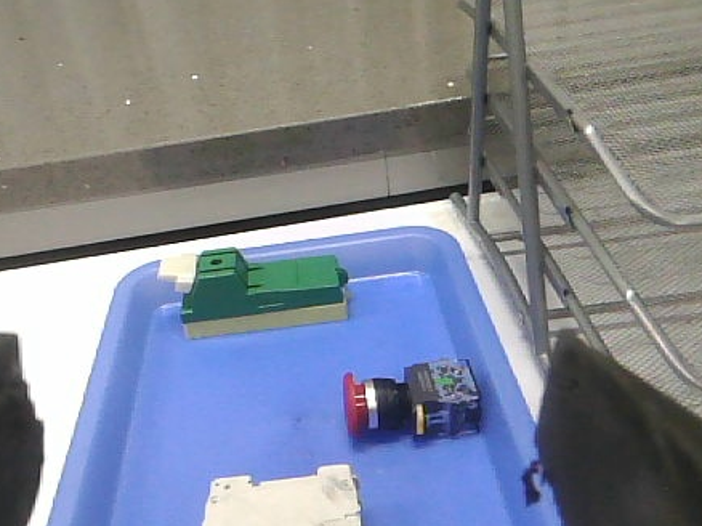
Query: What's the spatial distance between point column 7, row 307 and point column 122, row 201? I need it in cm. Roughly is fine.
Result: approx 13 cm
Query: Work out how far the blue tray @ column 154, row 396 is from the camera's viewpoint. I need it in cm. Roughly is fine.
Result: Estimated at 52 cm.
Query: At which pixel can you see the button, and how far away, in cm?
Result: column 412, row 403, 46 cm
